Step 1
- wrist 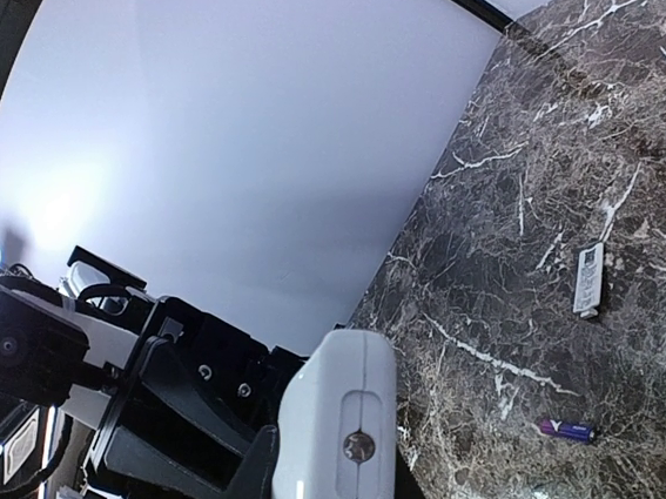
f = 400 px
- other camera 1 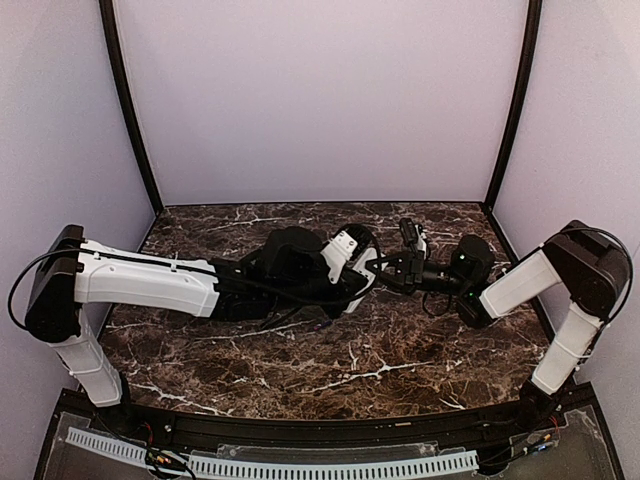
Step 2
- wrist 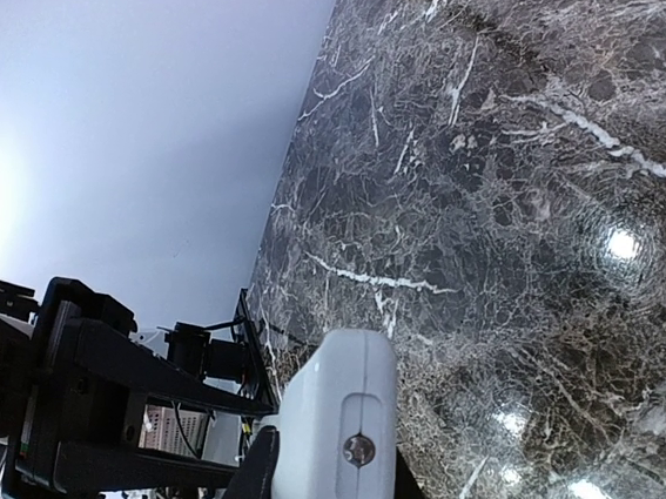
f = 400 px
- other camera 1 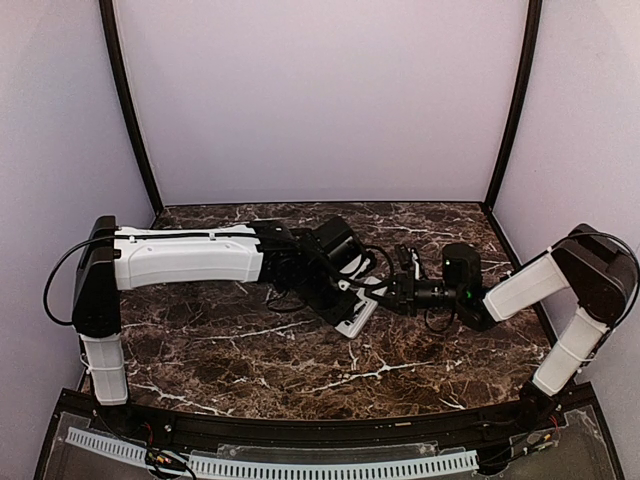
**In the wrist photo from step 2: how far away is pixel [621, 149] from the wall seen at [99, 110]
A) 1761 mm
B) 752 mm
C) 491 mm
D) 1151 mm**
B

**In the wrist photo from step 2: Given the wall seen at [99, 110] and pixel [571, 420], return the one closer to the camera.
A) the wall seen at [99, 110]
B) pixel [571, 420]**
B

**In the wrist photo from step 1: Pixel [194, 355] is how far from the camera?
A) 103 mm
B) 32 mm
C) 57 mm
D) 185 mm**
D

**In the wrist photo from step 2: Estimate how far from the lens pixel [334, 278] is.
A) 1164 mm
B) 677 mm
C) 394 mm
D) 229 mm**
C

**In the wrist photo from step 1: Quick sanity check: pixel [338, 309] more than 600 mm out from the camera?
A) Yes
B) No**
A

